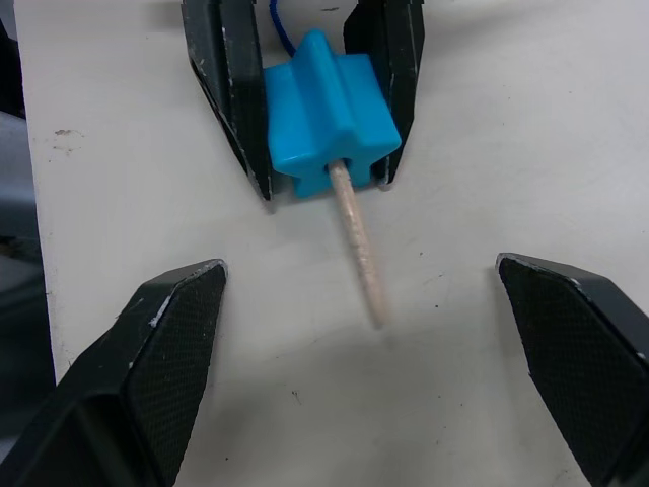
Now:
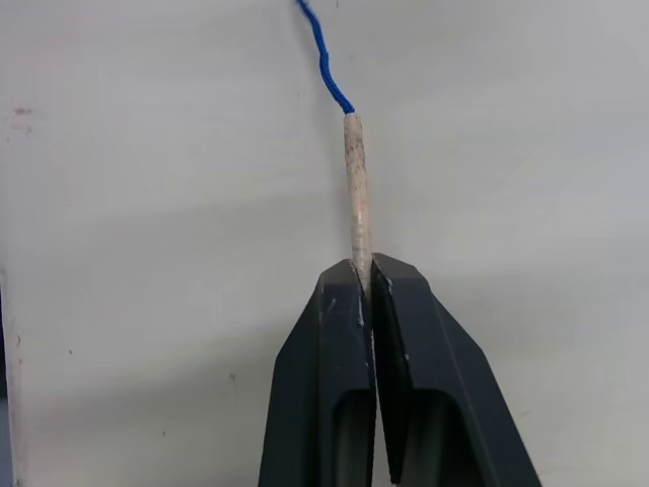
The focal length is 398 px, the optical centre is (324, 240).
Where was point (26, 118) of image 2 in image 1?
[64, 142]
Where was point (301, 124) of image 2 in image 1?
hidden
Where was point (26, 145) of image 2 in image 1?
[65, 169]
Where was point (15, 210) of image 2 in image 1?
[57, 236]
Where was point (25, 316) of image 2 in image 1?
[73, 345]
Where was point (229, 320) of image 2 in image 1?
[285, 338]
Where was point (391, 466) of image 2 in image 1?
on the gripper
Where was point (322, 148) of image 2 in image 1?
hidden
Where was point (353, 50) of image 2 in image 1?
hidden
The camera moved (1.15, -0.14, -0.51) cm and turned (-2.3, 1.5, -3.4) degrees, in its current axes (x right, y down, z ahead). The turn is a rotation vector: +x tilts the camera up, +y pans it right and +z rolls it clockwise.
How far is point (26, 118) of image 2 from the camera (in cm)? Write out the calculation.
Same point in image 1: (64, 142)
Lens distortion: small
Corrected for the turn = (64, 142) rotated by (2.3, -1.5, 3.4) degrees = (53, 107)
Parallax in x = 53 - 26 = 27 px
Pixels from centre = 53 - 324 = -271 px
Depth = (focal length * move right - pixels from centre * move ahead) / parallax = (398 * 1.15 - (-271) * (-0.51)) / 27 = (457.7 - 138.21) / 27 = 319.49 / 27 = 11.8 cm
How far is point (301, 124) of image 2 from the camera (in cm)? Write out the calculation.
Same point in image 1: hidden, so can't triangulate
Depth by eye: about 12.8 cm
